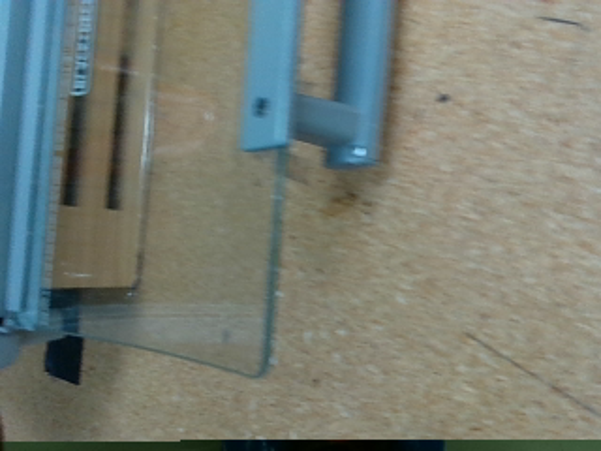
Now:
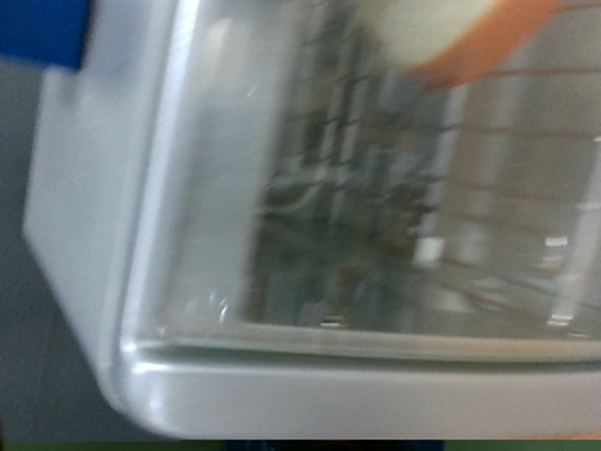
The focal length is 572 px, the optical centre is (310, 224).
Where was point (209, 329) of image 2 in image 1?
out of view
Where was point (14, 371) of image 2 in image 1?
out of view
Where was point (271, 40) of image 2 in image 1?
out of view
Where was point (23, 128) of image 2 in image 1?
out of view
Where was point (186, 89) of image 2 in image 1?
out of view
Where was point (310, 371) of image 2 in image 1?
out of view
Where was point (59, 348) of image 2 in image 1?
out of view
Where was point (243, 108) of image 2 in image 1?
out of view
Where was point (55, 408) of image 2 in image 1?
out of view
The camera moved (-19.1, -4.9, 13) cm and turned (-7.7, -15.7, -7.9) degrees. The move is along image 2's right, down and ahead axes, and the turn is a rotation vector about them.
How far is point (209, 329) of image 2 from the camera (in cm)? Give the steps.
Same point in image 1: out of view, so can't triangulate
Depth ~ 12.6 cm
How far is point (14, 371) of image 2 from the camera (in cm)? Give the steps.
Same point in image 1: out of view, so can't triangulate
Depth ~ 54.7 cm
